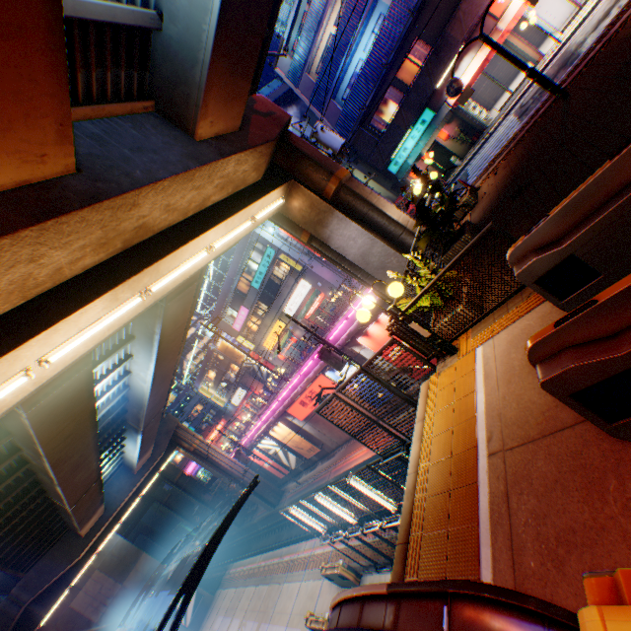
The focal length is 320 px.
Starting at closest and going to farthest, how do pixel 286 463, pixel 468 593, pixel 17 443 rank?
pixel 468 593
pixel 17 443
pixel 286 463

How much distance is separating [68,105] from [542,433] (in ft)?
25.7

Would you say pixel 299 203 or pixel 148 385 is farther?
pixel 148 385

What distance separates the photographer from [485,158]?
53.8 ft

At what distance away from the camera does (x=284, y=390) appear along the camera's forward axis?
2617cm

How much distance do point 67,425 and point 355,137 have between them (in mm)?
22863

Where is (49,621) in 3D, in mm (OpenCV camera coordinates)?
(-24108, 27775, 28625)

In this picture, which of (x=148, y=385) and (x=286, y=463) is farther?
(x=286, y=463)

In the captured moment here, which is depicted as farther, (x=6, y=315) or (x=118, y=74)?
(x=118, y=74)

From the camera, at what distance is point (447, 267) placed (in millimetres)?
5488

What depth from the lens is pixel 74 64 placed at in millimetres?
6086

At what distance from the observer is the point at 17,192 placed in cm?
480

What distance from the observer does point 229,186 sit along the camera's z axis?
937cm

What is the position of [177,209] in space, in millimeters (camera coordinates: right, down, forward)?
(-3343, -2576, 7668)

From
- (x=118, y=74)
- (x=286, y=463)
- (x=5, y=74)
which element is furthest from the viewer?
(x=286, y=463)

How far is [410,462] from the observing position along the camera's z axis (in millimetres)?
5242

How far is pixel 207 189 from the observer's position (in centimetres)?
835

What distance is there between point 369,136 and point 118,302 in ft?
68.6

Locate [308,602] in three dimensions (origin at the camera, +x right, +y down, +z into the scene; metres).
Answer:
(-0.41, 15.81, 17.36)

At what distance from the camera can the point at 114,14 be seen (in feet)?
19.3

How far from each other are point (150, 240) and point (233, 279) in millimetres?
29030

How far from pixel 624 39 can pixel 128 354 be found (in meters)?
21.2

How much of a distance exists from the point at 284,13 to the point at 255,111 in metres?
21.1
